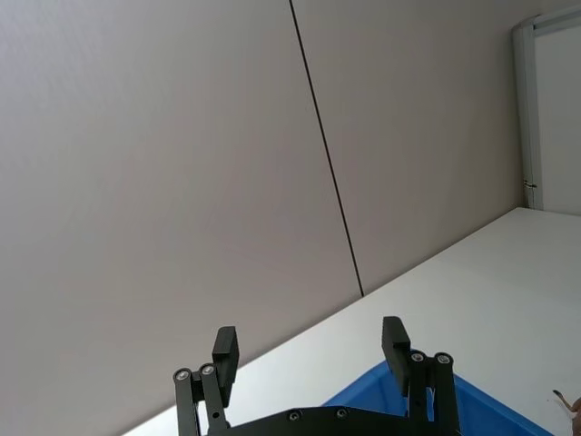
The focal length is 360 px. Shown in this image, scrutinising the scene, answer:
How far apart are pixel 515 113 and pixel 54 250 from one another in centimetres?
80.6

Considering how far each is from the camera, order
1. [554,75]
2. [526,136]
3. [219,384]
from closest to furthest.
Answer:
1. [219,384]
2. [554,75]
3. [526,136]

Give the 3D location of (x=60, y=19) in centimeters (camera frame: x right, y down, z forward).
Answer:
(-24.3, -20.3, 37.1)

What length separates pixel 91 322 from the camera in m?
0.425

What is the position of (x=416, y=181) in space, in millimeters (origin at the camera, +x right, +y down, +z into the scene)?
(215, -55, 620)

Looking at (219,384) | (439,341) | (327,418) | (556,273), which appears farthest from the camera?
(556,273)

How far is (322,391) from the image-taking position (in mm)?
441

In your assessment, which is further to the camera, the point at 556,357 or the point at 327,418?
the point at 556,357

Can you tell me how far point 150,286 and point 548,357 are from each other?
1.572ft

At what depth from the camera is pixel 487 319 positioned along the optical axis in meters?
0.481

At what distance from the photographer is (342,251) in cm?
57.5

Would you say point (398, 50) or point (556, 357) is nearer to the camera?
point (556, 357)

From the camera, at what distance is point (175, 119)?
43.6 cm

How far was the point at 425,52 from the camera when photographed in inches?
22.94

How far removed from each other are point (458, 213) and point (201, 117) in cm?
50.5

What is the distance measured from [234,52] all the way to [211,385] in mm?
412

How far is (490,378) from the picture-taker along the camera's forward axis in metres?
0.398

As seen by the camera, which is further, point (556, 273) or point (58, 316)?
point (556, 273)

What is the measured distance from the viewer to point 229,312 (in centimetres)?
50.5

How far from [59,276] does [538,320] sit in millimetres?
588

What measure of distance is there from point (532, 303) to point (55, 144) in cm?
62.8

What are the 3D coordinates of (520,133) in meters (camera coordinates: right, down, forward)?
(0.453, -0.158, 0.703)

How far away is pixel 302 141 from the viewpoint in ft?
1.687
